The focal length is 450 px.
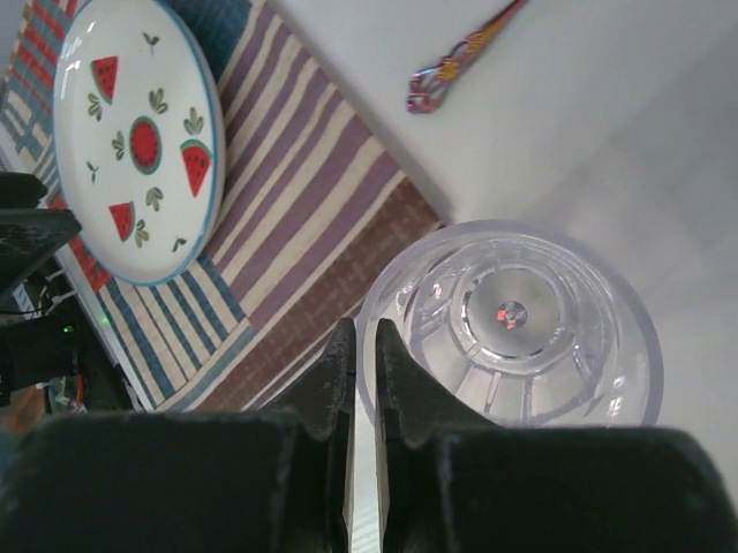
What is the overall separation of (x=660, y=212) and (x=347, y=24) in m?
0.175

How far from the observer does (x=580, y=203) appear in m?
0.190

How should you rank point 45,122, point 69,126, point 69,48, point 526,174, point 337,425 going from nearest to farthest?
point 337,425, point 526,174, point 69,48, point 69,126, point 45,122

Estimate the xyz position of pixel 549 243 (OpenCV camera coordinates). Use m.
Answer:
(0.079, -0.015, 0.201)

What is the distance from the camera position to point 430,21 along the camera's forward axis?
211 mm

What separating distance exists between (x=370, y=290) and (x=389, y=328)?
118mm

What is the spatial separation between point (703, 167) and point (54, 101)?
442mm

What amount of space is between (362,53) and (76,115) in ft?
0.902

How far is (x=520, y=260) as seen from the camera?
21.0 cm

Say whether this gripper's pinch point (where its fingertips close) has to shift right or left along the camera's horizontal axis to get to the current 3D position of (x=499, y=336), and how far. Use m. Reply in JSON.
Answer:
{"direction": "right", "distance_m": 0.063}

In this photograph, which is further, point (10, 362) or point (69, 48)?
point (10, 362)

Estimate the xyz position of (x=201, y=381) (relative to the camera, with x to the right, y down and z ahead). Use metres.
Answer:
(-0.136, 0.083, 0.355)

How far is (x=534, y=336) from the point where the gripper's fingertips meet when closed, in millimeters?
97

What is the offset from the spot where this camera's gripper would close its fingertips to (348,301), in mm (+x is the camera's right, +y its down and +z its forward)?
(-12, -2, 113)

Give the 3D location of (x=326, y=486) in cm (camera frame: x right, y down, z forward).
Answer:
(-0.6, 2.8, 6.0)

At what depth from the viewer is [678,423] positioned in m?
0.184

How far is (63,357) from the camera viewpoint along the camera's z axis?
42.9 cm

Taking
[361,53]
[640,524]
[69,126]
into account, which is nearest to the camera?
[640,524]

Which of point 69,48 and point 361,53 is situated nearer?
point 361,53

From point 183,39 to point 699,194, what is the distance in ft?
0.916

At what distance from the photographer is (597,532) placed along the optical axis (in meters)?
0.029

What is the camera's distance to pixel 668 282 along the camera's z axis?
0.584 ft

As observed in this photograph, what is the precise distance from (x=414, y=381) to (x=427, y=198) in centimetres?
14.9

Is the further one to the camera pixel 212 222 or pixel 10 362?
pixel 10 362

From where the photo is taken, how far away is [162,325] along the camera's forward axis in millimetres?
371

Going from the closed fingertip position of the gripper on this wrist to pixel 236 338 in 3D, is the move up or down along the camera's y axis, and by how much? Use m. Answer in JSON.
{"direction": "down", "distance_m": 0.027}

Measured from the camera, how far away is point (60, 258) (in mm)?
447
